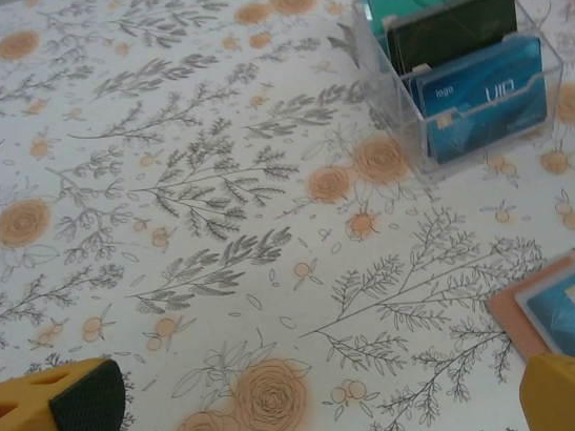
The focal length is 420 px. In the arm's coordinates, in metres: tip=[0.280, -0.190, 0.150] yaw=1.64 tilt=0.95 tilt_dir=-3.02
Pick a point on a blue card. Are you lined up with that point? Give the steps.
Blue card: at (483, 97)
Spot straight below the gripper: (343, 418)
Offset right in the picture: about 0.100 m
Offset up in the picture: about 0.184 m
Picture right, in the arm's axes = (cos(yaw), sin(yaw)) = (cos(1.64), sin(1.64)) = (-0.069, 0.998)
Picture up, in the arm's axes = (-sin(yaw), cos(yaw)) = (-0.998, -0.069)
Move = offset right * picture right + offset up * picture up = 0.100 * (-0.069, 0.998) + 0.184 * (-0.998, -0.069) = (-0.191, 0.087) m
Goal = tip + move = (0.280, -0.190) + (-0.191, 0.087) = (0.089, -0.103) m
Length of the move = sqrt((-0.191)^2 + 0.087^2) = 0.210 m
Lined up (within 0.02 m)? 0.210 >= 0.02, so no
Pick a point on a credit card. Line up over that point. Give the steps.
Credit card: at (471, 22)
Spot straight below the gripper: (343, 418)
Offset right in the picture: about 0.096 m
Offset up in the picture: about 0.228 m
Picture right, in the arm's axes = (cos(yaw), sin(yaw)) = (cos(1.64), sin(1.64)) = (-0.069, 0.998)
Picture up, in the arm's axes = (-sin(yaw), cos(yaw)) = (-0.998, -0.069)
Move = offset right * picture right + offset up * picture up = 0.096 * (-0.069, 0.998) + 0.228 * (-0.998, -0.069) = (-0.234, 0.080) m
Goal = tip + move = (0.280, -0.190) + (-0.234, 0.080) = (0.046, -0.110) m
Length of the move = sqrt((-0.234)^2 + 0.080^2) = 0.247 m
Lined up before moving (within 0.02 m)? 0.247 >= 0.02, so no
